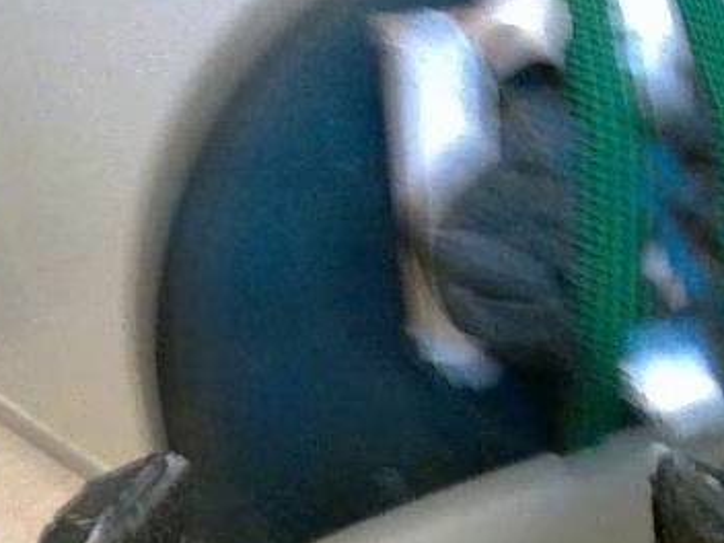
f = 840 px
- Report the depth value at the spot at pixel (235, 402). [cm] Answer in JSON.
- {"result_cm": 23.1}
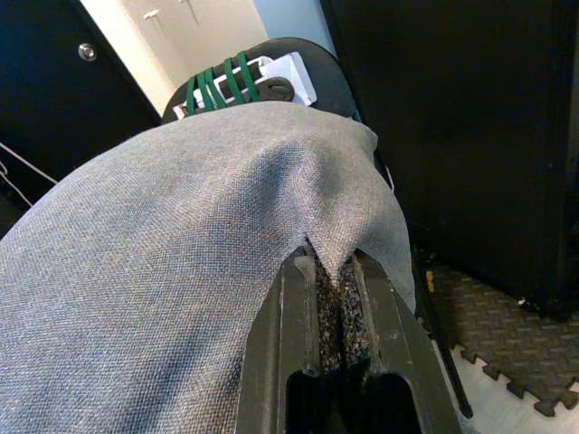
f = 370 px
- Report the depth value at the spot at pixel (484, 382). [cm] Answer in JSON.
- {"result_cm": 76.3}
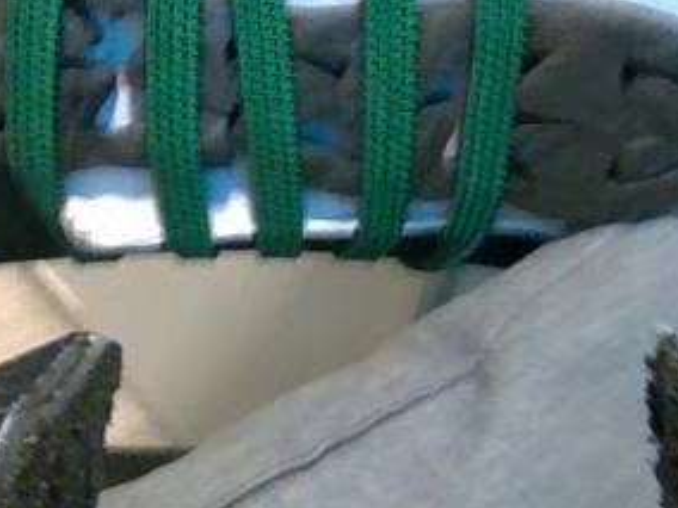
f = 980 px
- Report the depth value at the spot at pixel (395, 153). [cm] Answer in JSON.
- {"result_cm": 29.3}
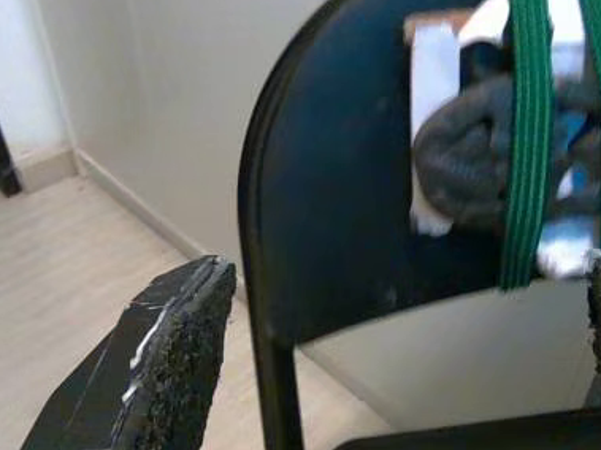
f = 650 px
- Report the depth value at the spot at pixel (459, 5). [cm] Answer in JSON.
- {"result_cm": 26.6}
